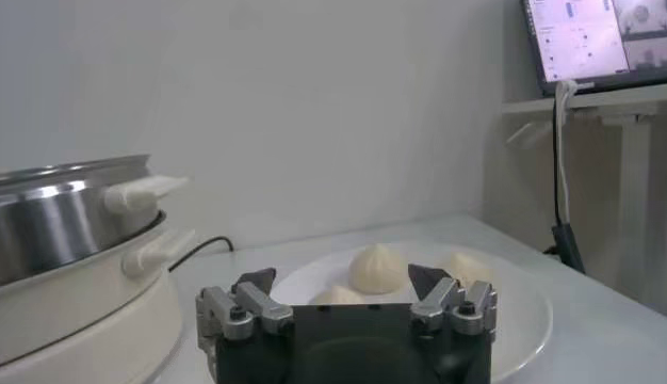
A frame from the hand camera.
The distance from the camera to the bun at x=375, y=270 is 47.0 centimeters.
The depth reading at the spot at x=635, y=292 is 59.4 centimeters.
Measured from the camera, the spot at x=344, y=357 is 12.7 centimeters away.
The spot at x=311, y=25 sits 65.3 centimeters from the camera.
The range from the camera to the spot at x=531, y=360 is 28.6 centimeters.
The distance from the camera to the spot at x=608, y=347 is 31.4 centimeters.
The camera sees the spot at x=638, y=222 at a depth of 57.0 centimeters.
